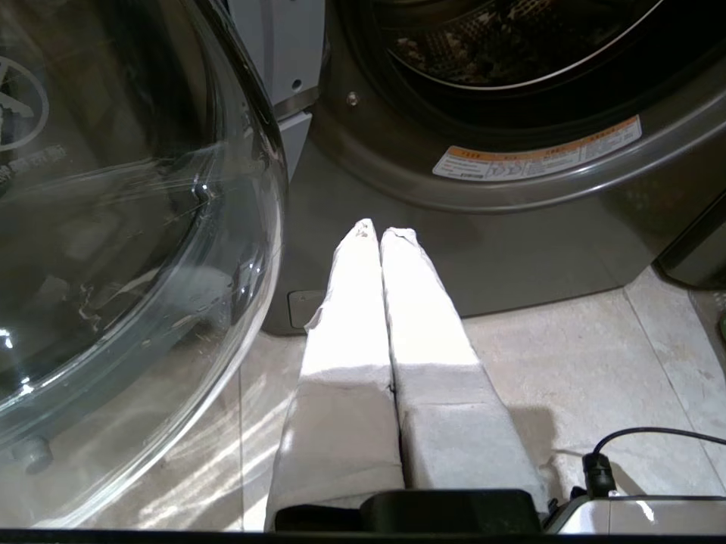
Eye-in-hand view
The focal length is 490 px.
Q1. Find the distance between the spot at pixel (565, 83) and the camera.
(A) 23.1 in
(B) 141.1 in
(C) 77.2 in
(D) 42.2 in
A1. A

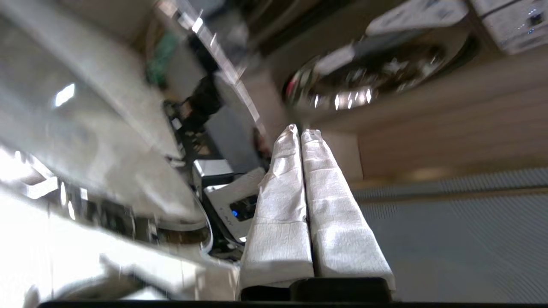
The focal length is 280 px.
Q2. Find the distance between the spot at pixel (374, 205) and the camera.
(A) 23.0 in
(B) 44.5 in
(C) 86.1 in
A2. B

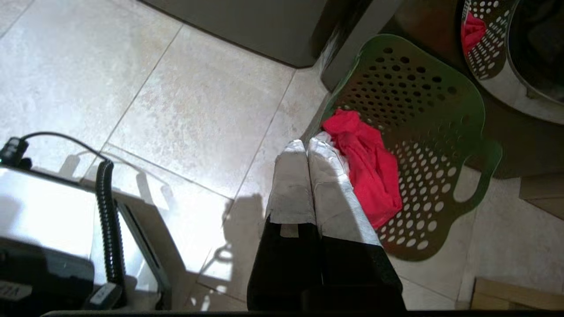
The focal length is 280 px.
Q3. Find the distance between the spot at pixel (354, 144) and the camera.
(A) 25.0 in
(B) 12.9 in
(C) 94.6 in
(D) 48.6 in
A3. A

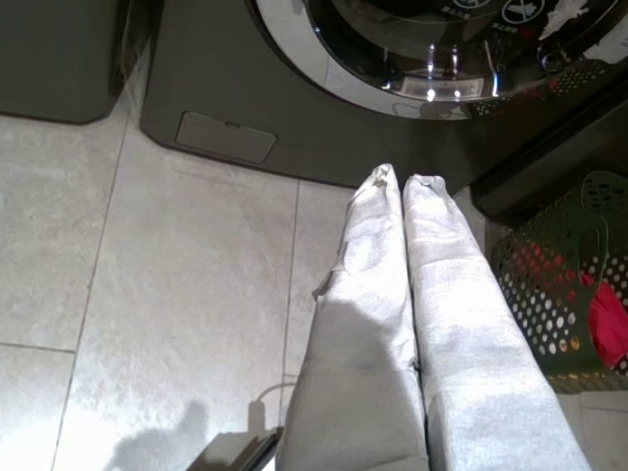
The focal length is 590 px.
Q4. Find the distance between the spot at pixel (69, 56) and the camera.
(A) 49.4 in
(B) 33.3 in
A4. B

